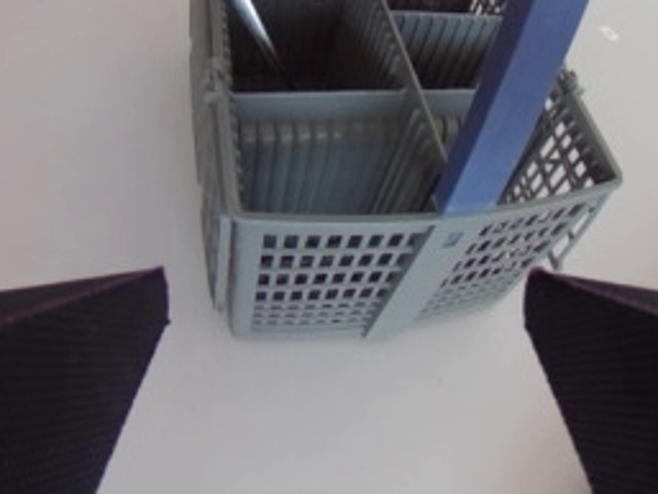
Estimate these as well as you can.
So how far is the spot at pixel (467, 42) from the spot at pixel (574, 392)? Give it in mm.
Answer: It comes to 217 mm.
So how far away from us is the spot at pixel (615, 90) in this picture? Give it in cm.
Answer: 42 cm or so.
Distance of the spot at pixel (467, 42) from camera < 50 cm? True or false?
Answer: true
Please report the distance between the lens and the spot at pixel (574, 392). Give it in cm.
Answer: Roughly 9 cm.
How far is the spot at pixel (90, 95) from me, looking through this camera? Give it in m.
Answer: It's 0.33 m away.
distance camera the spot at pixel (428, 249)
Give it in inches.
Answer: Roughly 8 in from the viewpoint.
